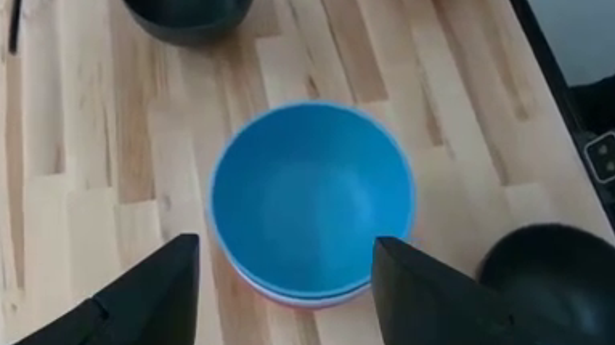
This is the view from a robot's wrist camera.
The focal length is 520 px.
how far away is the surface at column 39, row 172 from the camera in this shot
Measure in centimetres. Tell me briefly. Close to 51.2 centimetres.
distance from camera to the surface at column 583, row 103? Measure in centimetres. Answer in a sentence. The surface at column 583, row 103 sits about 92.9 centimetres away.
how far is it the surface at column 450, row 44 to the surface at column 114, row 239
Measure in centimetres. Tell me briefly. About 43.9 centimetres.
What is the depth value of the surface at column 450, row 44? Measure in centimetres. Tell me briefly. About 63.2 centimetres.
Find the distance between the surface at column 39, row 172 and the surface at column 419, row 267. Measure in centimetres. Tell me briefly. Approximately 51.6 centimetres.
